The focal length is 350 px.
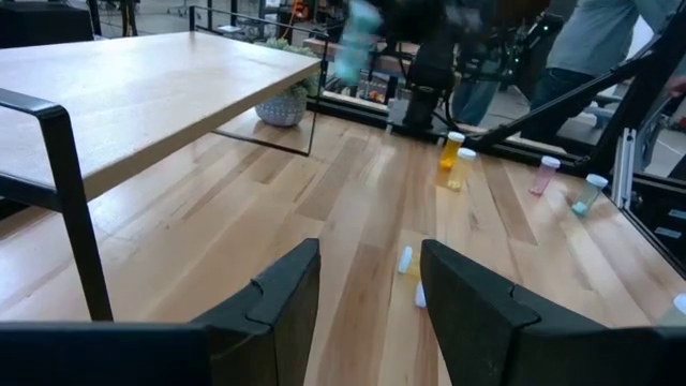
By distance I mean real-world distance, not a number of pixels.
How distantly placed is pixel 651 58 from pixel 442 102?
0.34 m

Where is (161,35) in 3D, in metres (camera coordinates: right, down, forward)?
(-0.227, -0.197, 0.424)

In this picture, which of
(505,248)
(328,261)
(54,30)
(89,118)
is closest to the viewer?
(89,118)

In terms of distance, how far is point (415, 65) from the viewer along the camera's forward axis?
66.5 cm

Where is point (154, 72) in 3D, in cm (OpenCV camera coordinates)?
(-16.1, -10.5, 29.2)

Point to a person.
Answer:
[600, 43]

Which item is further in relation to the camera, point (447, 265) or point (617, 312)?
point (617, 312)

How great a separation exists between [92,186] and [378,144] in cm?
53.6

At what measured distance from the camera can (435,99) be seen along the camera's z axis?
0.69 m

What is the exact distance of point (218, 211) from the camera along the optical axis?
388 mm

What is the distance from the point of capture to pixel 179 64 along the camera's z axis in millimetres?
325

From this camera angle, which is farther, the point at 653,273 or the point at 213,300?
the point at 653,273

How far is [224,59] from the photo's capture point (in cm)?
37.5

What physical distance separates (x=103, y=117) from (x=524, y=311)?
0.23m

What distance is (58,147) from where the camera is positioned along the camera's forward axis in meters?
0.13

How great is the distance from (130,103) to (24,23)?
329.0 cm

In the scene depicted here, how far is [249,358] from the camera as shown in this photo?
4.4 cm

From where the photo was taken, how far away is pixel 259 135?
23.14 inches
